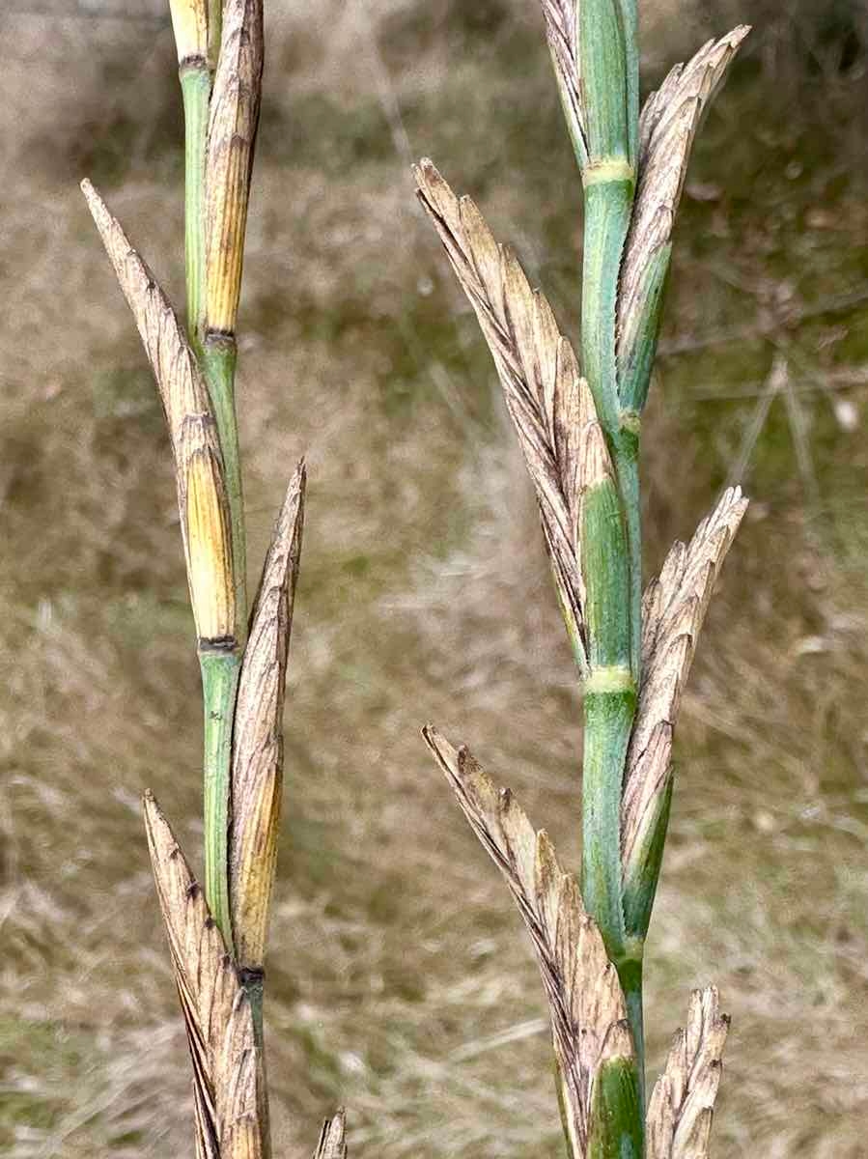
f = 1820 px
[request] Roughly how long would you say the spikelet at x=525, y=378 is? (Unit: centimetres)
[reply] Approximately 1.9cm.
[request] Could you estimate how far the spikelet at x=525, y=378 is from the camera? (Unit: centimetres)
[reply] Approximately 6.6cm.
